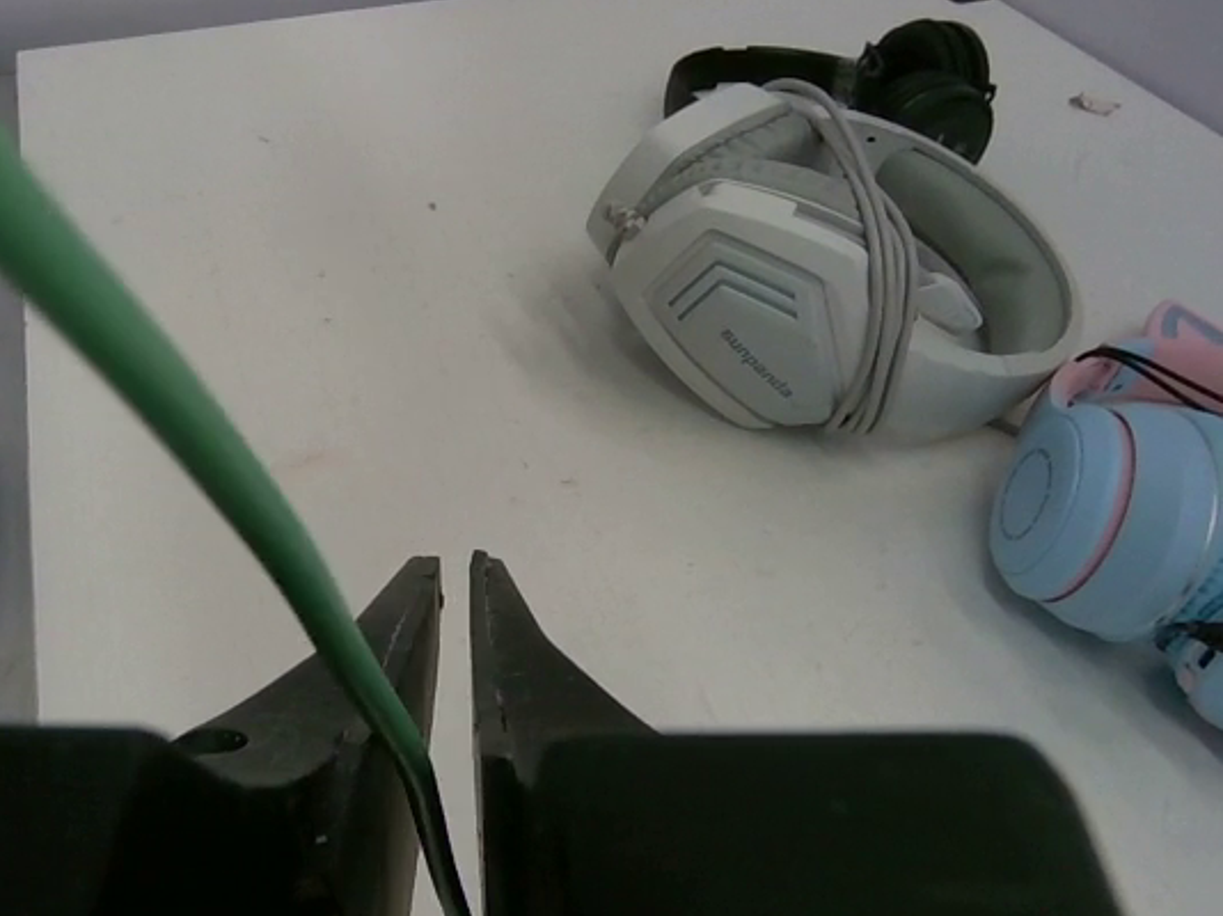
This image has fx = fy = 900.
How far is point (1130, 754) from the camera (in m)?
0.29
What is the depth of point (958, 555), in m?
0.34
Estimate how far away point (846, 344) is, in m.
0.32
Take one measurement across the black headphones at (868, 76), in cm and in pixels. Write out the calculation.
Physical size: about 17.4 cm
Opposite edges: (697, 51), (991, 95)
Size in the image = sqrt((991 - 697)^2 + (95 - 51)^2) = 297 px
